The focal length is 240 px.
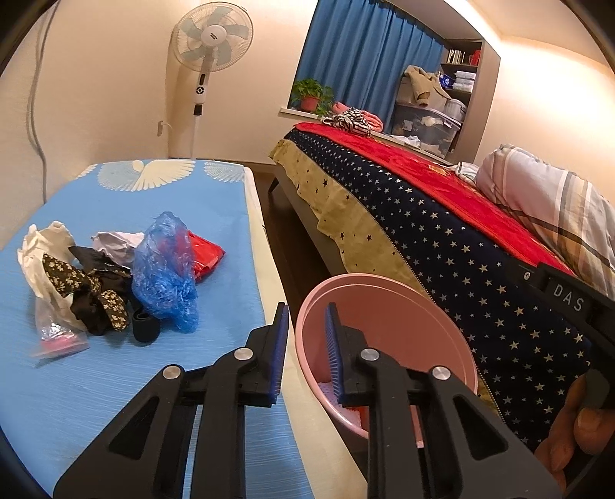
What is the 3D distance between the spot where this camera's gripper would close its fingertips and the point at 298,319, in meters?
0.11

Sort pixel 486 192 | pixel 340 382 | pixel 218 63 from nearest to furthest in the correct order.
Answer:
pixel 340 382 < pixel 486 192 < pixel 218 63

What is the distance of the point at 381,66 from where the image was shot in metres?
1.84

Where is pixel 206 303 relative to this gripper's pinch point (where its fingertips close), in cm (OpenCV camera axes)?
(-9.8, 1.6, 8.3)

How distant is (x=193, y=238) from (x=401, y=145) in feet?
6.83

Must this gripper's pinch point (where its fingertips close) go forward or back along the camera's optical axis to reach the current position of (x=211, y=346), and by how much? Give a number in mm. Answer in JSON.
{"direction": "forward", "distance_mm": 44}

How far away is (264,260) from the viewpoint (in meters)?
0.28

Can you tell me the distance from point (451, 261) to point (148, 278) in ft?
1.22

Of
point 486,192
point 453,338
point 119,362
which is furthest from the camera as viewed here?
point 486,192

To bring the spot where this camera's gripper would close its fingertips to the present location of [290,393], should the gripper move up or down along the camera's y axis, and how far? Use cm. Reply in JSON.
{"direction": "down", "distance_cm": 7.2}

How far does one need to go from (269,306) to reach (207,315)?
0.06m

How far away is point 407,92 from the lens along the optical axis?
190.9 centimetres

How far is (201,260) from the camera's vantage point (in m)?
0.23

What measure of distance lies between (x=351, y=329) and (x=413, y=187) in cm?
37.9

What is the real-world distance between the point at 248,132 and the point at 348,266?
132.1 cm

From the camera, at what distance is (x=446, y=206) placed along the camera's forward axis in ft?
1.08

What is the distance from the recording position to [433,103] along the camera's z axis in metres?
1.84

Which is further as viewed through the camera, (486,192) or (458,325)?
(486,192)

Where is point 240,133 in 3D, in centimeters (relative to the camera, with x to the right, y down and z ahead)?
(-45.4, -79.3, 141.3)

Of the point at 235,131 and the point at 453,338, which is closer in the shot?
the point at 453,338

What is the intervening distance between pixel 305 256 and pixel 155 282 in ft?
2.71

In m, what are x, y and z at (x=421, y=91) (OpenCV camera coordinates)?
(1.106, -1.556, 1.729)

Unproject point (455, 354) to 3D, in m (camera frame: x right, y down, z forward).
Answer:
(0.212, 0.150, 0.270)

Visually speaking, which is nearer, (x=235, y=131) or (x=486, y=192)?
(x=486, y=192)

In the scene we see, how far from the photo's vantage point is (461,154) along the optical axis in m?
2.02

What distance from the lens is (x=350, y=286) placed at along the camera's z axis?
1.084ft

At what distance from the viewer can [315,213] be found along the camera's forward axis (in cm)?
72.9
